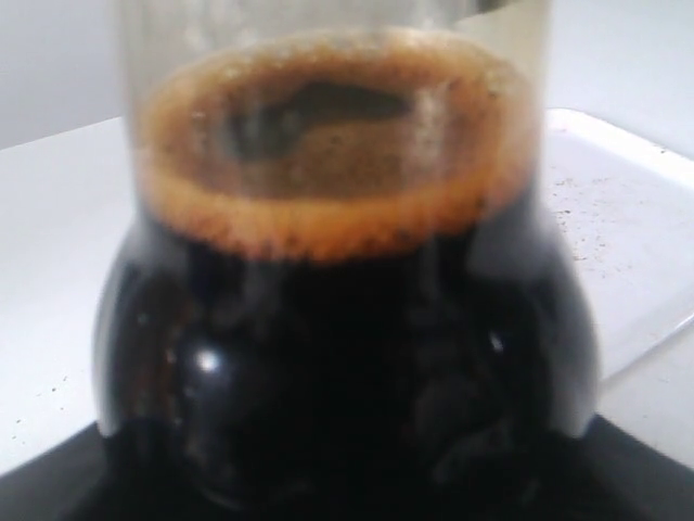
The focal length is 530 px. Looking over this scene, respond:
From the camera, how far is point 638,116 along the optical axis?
0.424 metres

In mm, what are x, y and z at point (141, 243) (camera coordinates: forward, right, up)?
(352, -134, -5)

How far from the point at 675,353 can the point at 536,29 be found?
0.400m

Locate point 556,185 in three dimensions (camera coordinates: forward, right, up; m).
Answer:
(0.358, 0.141, 0.034)

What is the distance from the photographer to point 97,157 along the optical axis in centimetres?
44.4

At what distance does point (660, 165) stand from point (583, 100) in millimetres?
112

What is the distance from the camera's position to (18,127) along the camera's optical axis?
1.518ft

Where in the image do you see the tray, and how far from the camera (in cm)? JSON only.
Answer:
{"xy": [640, 183], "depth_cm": 35.1}

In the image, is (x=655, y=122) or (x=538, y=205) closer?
(x=538, y=205)

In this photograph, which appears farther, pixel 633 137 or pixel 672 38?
pixel 672 38

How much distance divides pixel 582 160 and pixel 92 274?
0.335 meters

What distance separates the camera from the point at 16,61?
17.30 inches

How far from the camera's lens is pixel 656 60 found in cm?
49.3

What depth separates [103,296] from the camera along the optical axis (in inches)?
12.49

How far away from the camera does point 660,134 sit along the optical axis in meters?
0.404

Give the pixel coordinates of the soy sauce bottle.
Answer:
(348, 326)

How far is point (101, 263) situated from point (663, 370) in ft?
1.038

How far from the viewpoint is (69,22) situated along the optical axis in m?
0.441

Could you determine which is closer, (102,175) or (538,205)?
(538,205)
